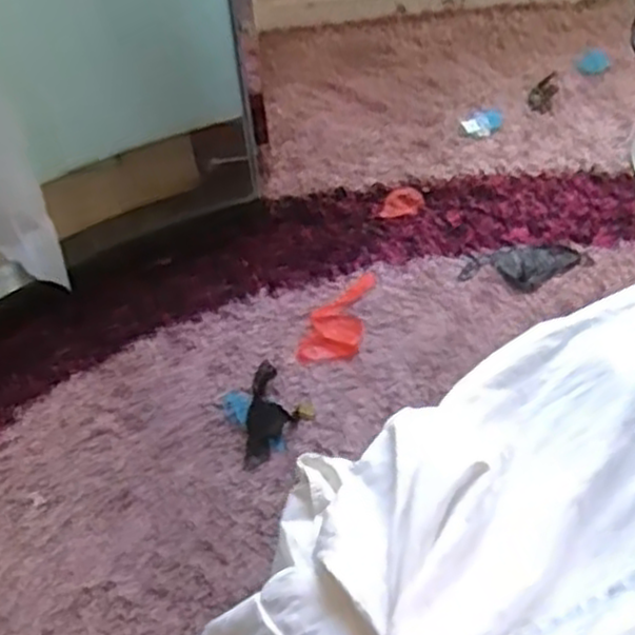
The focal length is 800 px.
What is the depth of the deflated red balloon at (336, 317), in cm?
171.3
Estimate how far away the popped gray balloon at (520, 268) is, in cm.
176.8
